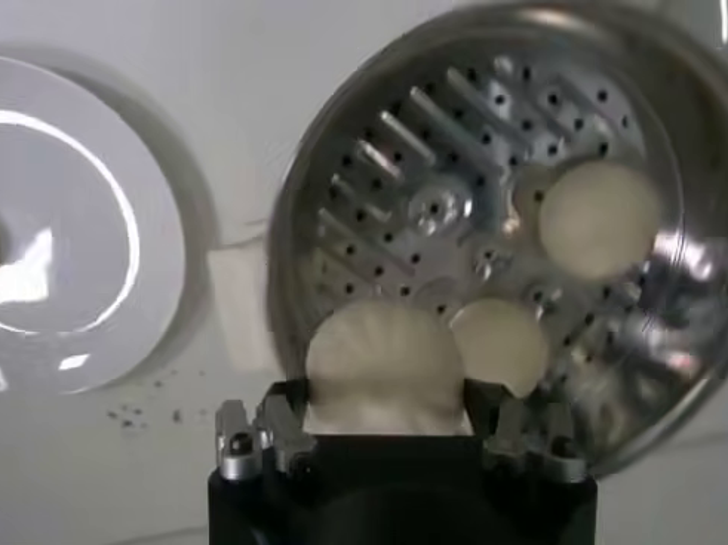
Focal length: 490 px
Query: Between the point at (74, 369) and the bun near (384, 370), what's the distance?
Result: approximately 16.6 inches
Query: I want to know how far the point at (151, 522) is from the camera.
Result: approximately 22.6 inches
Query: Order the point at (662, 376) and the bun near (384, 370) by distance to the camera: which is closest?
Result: the bun near (384, 370)
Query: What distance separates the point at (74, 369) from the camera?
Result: approximately 19.7 inches
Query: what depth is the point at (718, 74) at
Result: approximately 9.8 inches
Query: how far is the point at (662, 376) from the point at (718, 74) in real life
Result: approximately 7.5 inches
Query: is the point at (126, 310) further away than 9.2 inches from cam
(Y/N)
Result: Y
